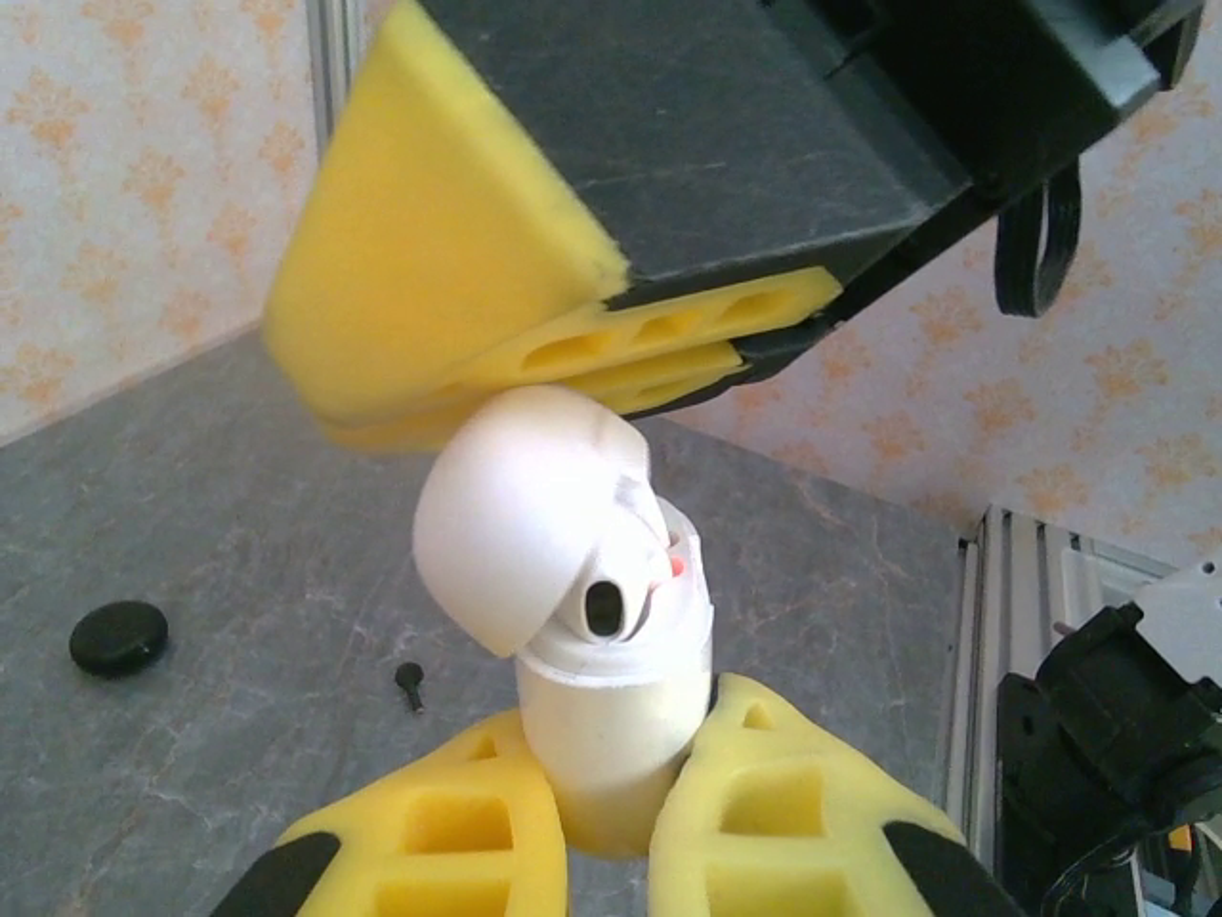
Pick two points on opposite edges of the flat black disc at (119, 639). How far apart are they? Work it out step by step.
True span ≈ 4.8 cm
Edges: (119, 600), (119, 679)
Span in the image = 679 − 600 = 79 px
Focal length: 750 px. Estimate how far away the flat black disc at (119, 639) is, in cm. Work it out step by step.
Distance = focal length × true span ÷ span in the image = 750 × 4.8 ÷ 79 = 45.6 cm
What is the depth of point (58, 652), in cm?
44.0
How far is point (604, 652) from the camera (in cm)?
6.9
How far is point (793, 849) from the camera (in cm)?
5.8
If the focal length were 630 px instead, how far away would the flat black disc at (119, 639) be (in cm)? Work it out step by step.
Distance = focal length × true span ÷ span in the image = 630 × 4.8 ÷ 79 = 38.3 cm
